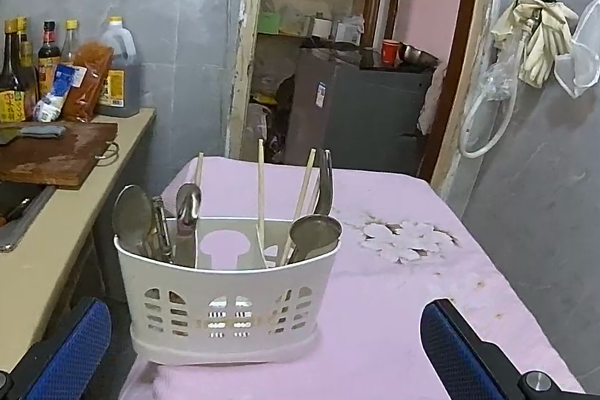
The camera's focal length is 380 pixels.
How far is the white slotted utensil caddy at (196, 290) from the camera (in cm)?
32.8
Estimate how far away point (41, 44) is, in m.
0.836
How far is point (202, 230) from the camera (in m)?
0.340
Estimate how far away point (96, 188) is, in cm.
57.1
